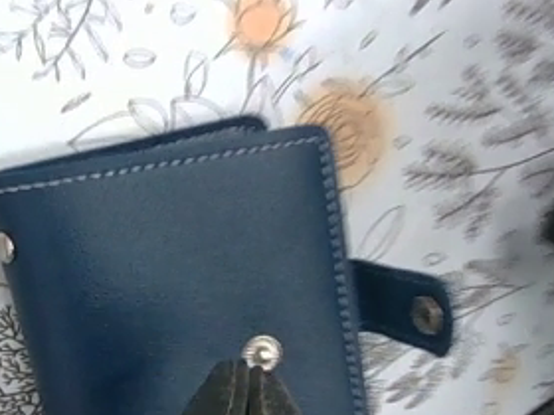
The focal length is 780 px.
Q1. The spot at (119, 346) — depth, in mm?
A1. 173

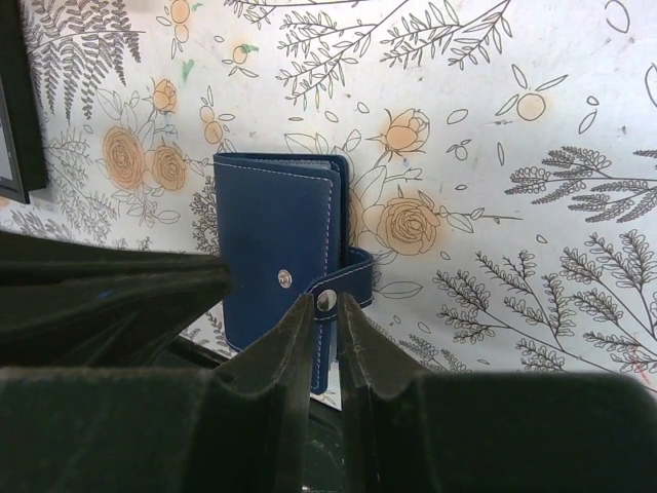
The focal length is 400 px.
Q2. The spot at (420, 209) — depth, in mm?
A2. 172

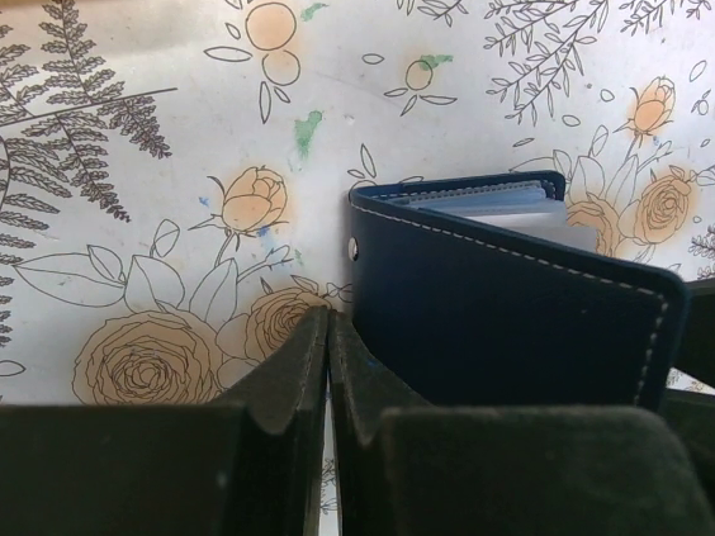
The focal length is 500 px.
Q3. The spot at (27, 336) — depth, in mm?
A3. 122

